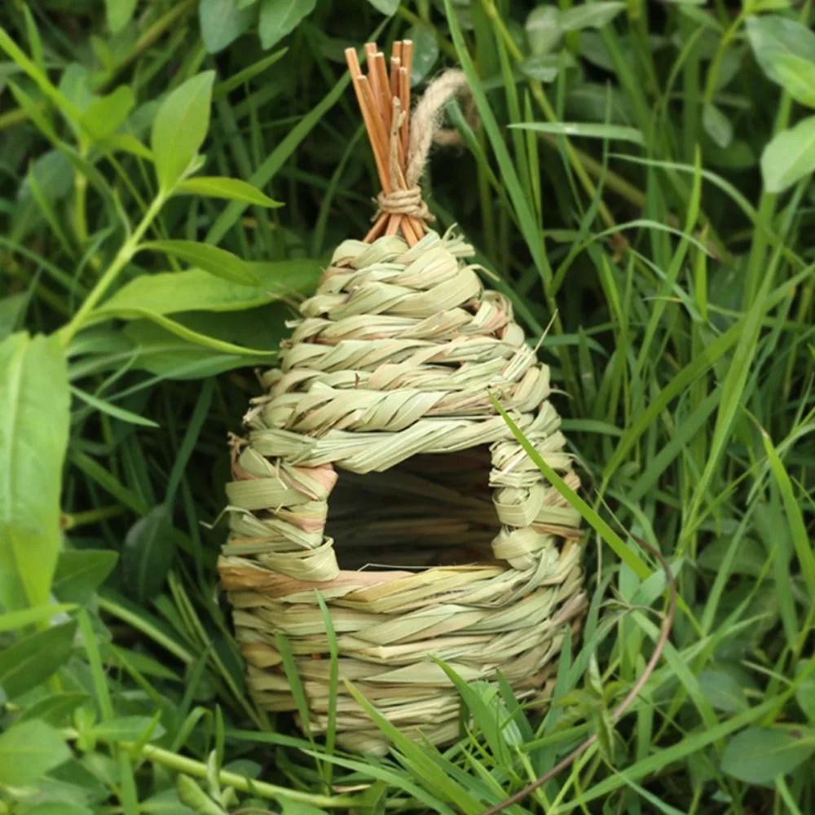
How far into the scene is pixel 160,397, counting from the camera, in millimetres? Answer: 618mm
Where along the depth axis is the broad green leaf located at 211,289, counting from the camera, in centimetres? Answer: 56.7cm
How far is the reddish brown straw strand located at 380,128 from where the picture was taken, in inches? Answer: 20.7in
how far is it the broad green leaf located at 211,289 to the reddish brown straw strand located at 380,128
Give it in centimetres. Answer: 8.6cm
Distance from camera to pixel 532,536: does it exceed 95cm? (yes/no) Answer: no
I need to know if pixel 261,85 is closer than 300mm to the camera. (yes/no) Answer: no
